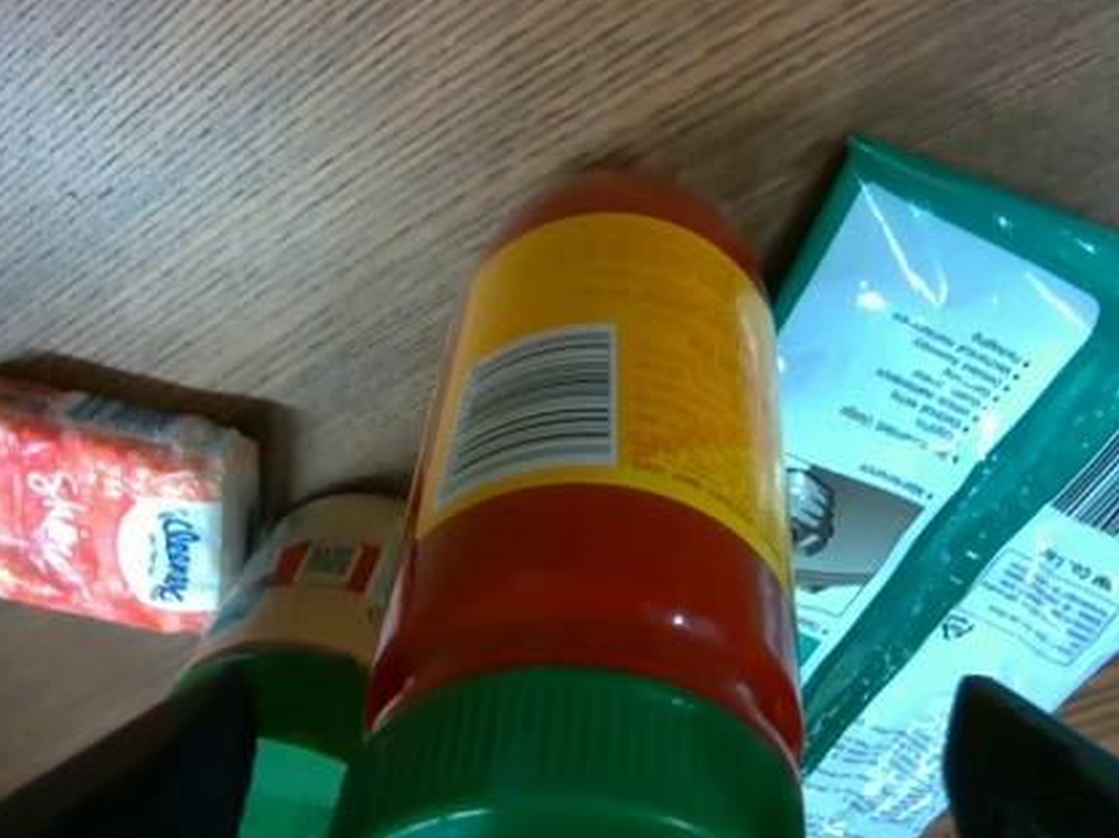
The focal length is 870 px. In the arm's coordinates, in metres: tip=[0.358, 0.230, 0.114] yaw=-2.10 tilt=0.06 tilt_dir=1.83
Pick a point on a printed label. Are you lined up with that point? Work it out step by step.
Printed label: at (611, 384)
Where the gripper would land: (626, 304)
Offset right in the image ≈ 0.000 m
Offset up in the image ≈ 0.029 m (measured parallel to the ground, though from here the point appears below the landing spot)
Image right, in the arm's axes = (cos(yaw), sin(yaw)) = (cos(-2.10), sin(-2.10)) = (-0.505, -0.863)
Image up, in the arm's axes = (-sin(yaw), cos(yaw)) = (0.863, -0.505)
Move = offset right × image right + offset up × image up = 0.000 × (-0.505, -0.863) + 0.029 × (0.863, -0.505) = (0.025, -0.015) m
Goal = tip + move = (0.358, 0.230) + (0.025, -0.015) = (0.383, 0.215) m
Distance to move = √(0.025² + (-0.015)²) = 0.029 m
Lined up (within 0.02 m)? 0.029 ≥ 0.02, so no
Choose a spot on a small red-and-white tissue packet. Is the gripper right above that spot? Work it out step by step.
Small red-and-white tissue packet: at (92, 491)
Where the gripper would land: (626, 304)
Offset right in the image ≈ -0.128 m
Offset up in the image ≈ -0.041 m
Image right, in the arm's axes = (cos(yaw), sin(yaw)) = (cos(-2.10), sin(-2.10)) = (-0.505, -0.863)
Image up, in the arm's axes = (-sin(yaw), cos(yaw)) = (0.863, -0.505)
Move = offset right × image right + offset up × image up = -0.128 × (-0.505, -0.863) + (-0.041) × (0.863, -0.505) = (0.029, 0.131) m
Goal = tip + move = (0.358, 0.230) + (0.029, 0.131) = (0.387, 0.361) m
Distance to move = √(0.029² + 0.131²) = 0.134 m
Lined up (within 0.02 m)? 0.134 ≥ 0.02, so no
